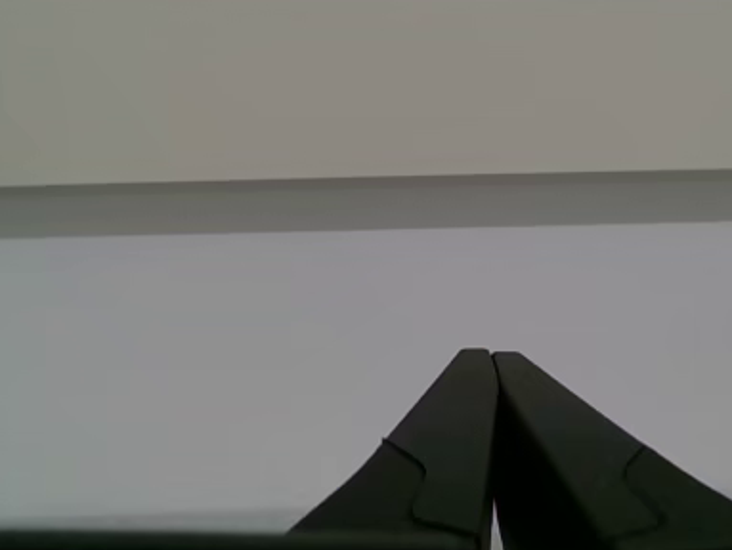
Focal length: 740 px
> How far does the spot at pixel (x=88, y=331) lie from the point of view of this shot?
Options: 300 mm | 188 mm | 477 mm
477 mm
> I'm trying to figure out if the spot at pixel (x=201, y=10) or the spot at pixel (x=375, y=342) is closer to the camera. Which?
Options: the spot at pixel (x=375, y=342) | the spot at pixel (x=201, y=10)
the spot at pixel (x=201, y=10)
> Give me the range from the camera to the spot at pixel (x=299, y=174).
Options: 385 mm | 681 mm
385 mm
